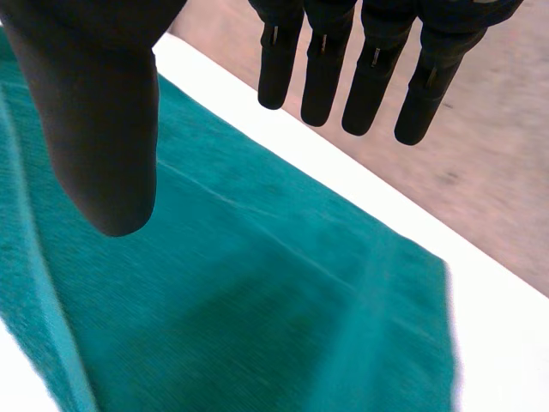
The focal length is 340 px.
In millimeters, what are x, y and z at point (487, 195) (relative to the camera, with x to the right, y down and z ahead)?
(355, -13, 551)

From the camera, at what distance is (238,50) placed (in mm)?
785

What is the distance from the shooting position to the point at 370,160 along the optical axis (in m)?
0.653

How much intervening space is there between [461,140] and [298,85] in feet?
1.102

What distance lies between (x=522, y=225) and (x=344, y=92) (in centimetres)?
38.1

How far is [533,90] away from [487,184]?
15.0 cm

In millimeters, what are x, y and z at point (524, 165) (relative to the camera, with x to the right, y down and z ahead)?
(388, -58, 514)

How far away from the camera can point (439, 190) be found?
594mm

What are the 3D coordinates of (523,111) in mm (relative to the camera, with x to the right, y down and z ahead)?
(376, -137, 499)

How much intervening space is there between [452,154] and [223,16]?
0.591 meters

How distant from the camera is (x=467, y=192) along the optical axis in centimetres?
56.8

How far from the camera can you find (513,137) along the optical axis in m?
0.514

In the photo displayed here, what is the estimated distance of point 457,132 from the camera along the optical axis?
1.828ft

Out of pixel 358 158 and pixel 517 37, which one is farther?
pixel 358 158

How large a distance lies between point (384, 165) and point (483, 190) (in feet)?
0.551

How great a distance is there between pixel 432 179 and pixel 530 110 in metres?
0.170

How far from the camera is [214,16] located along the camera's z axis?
0.802m

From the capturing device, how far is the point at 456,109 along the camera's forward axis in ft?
1.806

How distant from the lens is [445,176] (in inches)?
22.95
